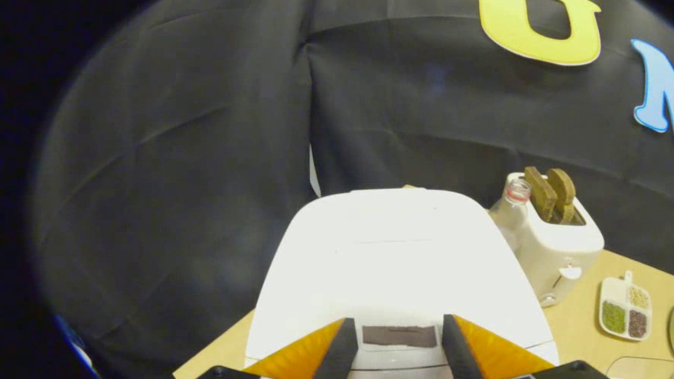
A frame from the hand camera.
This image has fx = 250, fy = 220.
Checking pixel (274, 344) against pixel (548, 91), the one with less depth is pixel (274, 344).
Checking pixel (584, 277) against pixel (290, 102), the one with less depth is pixel (584, 277).
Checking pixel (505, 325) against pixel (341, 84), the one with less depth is pixel (505, 325).
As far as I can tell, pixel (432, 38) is 52 cm from the camera.
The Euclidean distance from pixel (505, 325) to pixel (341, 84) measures 84 cm.
